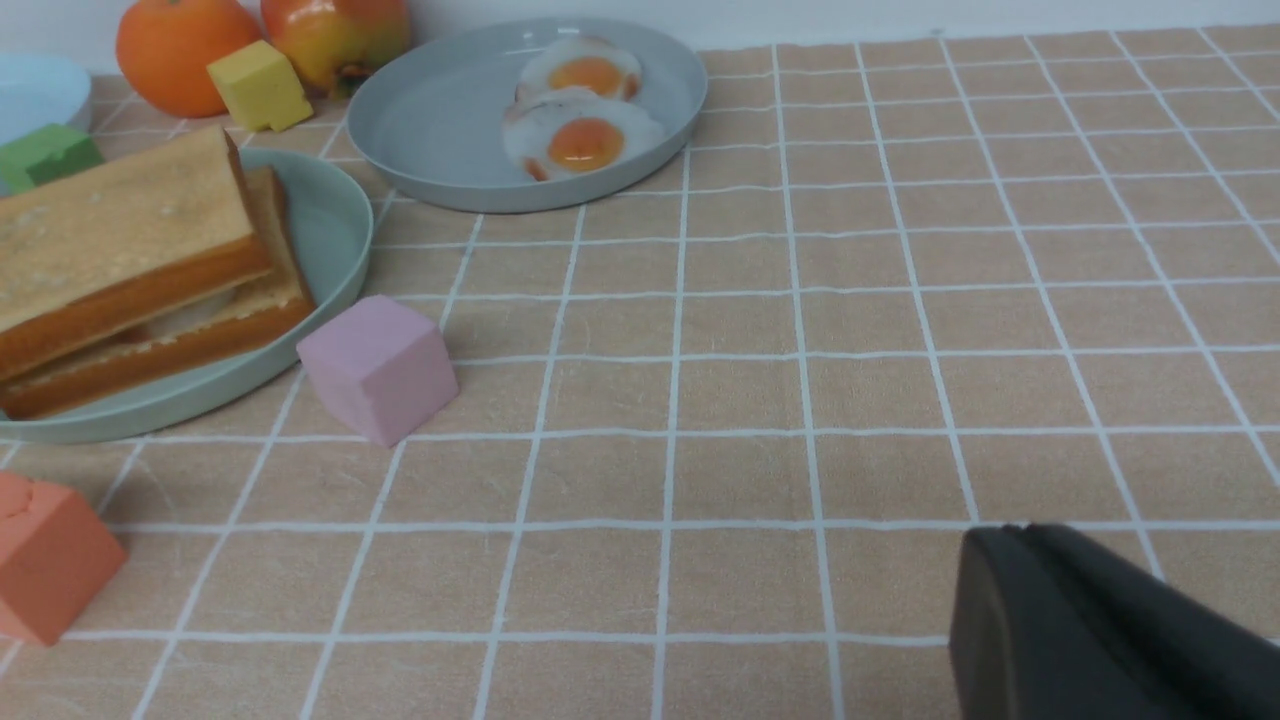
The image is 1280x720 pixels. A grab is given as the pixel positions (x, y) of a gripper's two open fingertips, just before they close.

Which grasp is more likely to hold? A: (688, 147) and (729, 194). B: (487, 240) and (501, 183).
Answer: B

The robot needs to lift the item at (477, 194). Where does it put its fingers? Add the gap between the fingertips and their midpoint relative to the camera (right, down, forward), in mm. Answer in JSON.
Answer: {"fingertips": [[573, 170], [600, 224]], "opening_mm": 51, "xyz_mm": [-34, -85, 426]}

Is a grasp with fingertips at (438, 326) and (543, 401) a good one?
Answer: No

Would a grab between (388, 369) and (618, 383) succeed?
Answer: No

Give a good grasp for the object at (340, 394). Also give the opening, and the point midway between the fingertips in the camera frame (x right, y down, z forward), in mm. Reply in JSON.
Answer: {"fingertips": [[276, 383], [504, 394]], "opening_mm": 87, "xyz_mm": [-99, 4, 331]}

